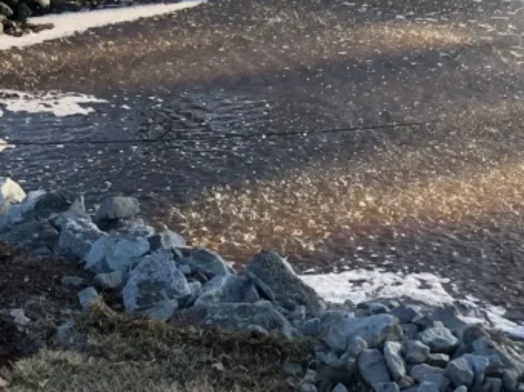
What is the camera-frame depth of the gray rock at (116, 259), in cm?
537.1
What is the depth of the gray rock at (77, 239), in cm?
561.3
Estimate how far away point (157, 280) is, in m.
5.062
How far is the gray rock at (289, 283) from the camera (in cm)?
518.8
